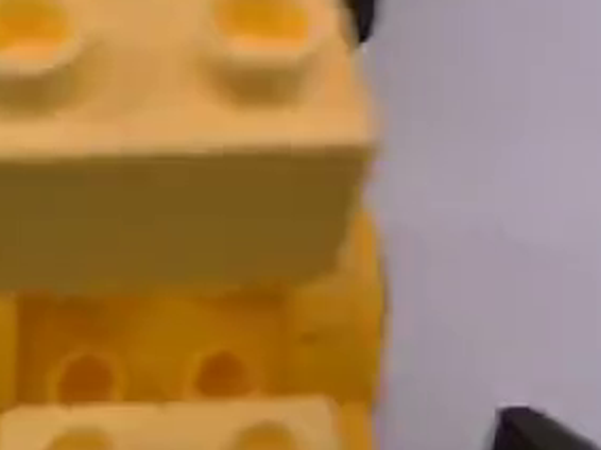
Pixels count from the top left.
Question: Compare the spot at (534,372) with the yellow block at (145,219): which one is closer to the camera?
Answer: the yellow block at (145,219)

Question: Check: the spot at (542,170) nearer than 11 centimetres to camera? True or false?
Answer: false

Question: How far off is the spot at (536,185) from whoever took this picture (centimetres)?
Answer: 15.9 centimetres

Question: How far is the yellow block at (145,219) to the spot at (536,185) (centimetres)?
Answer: 11.2 centimetres

